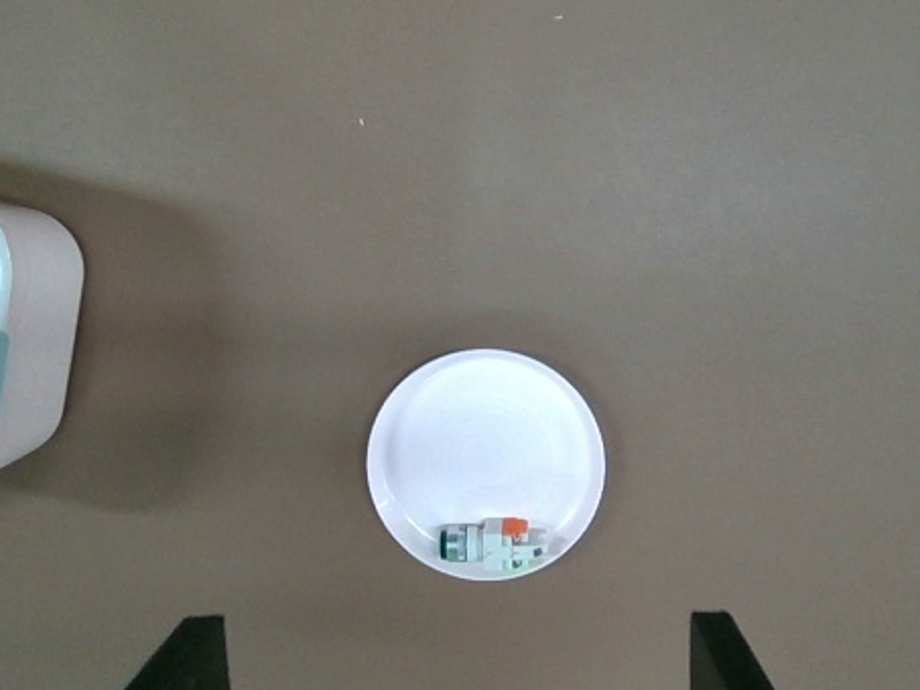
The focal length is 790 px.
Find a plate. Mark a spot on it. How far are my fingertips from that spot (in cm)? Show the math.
Where the fingertips would meet: pixel (458, 626), depth ~ 16.4 cm
Plate: pixel (486, 437), depth ~ 62.3 cm
Forward = object depth - fingertip depth = 62.3 - 16.4 = 45.9 cm
Right of the fingertips ~ -0.8 cm
Down from the fingertips ~ 1.7 cm
Straight-line distance = sqrt(forward**2 + right**2 + down**2) = sqrt(45.9**2 + (-0.8)**2 + 1.7**2) = 45.9 cm
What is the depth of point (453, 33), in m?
0.591
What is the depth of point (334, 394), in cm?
62.8
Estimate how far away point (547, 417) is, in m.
0.619
